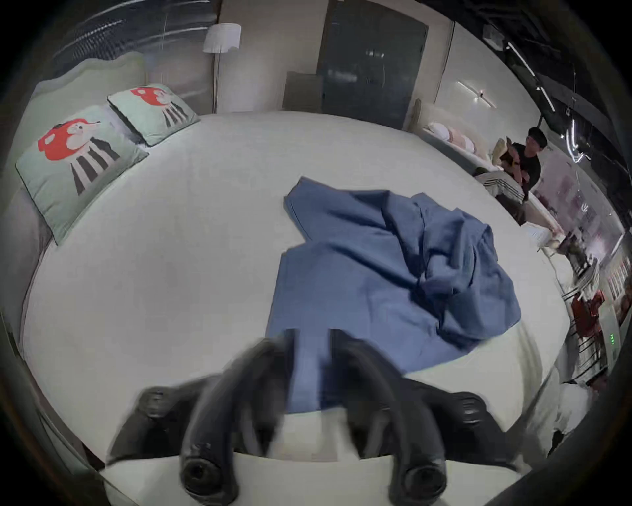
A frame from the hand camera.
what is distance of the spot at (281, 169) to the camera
I'd estimate 0.353 meters.
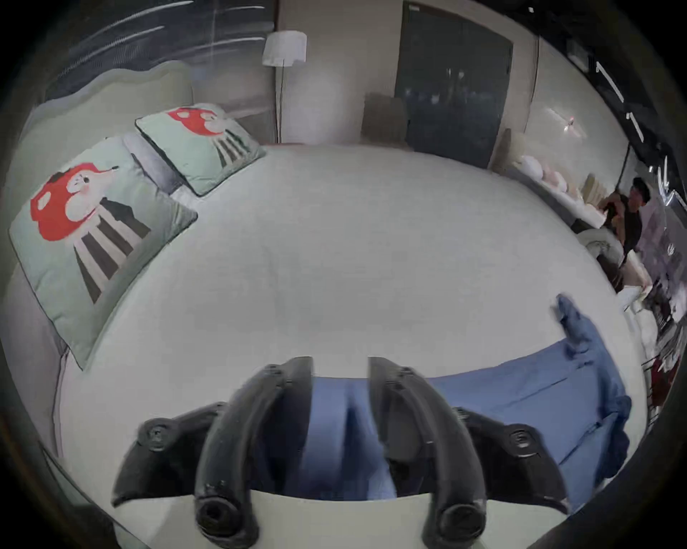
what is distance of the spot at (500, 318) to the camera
I'd estimate 0.238 meters.
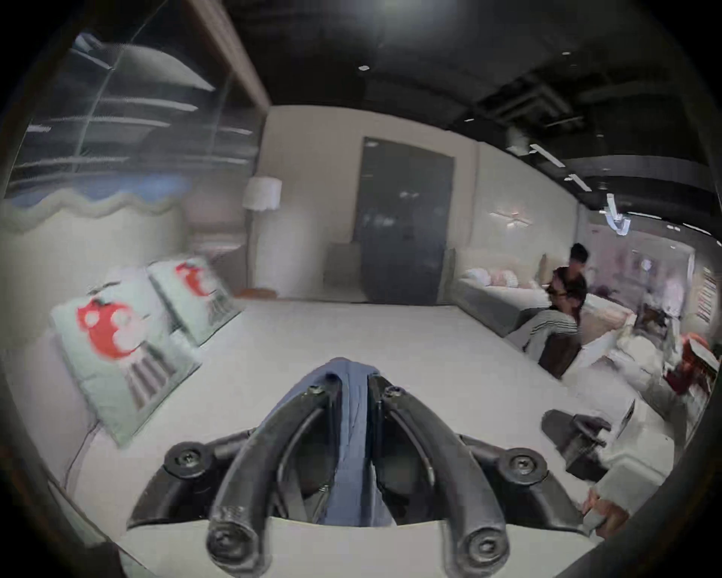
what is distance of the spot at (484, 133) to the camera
I'd estimate 2.646 meters.
